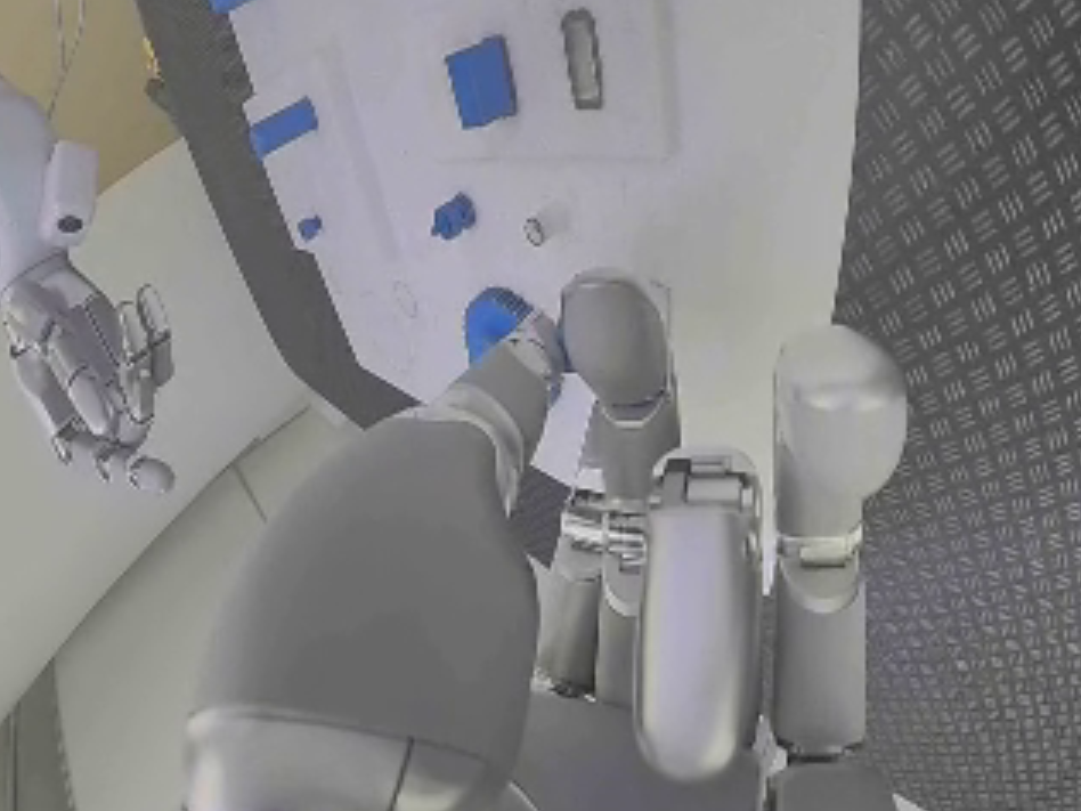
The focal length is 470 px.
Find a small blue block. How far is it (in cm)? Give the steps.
Location: (484, 83)
Endpoints: (474, 45), (492, 121)
Apparent size = √((492 − 474)² + (121 − 45)²) = 78 px
Physical size ≈ 2.2 cm
Distance = focal length × physical size / apparent size = 470 × 2.2 / 78 = 13.3 cm
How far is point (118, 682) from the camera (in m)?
1.043
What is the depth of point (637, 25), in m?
0.109
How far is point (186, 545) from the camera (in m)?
1.364
